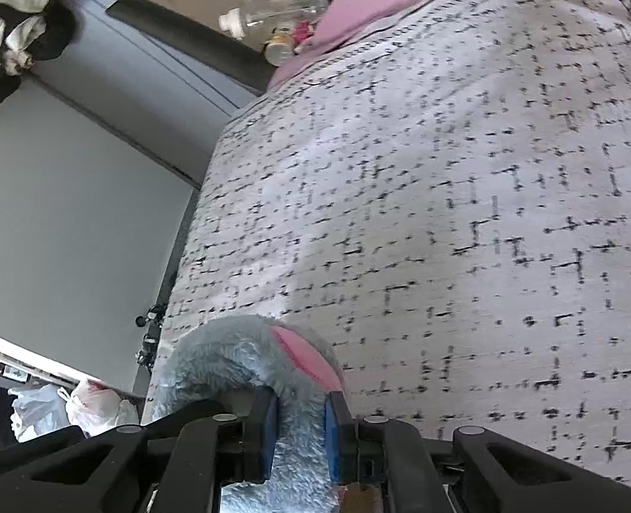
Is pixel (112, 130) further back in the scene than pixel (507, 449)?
yep
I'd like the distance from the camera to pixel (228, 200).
The depth is 65.6 cm.
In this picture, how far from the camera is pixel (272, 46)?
It's 85.5 cm away.
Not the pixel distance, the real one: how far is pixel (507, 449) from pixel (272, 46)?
Looks like 92.5 cm.
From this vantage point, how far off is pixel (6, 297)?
Maybe 117.0 cm.
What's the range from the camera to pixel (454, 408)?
Looks like 27.8 cm.
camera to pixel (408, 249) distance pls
Maybe 36.8 cm.
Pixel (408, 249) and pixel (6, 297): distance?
They're about 134.4 cm apart.
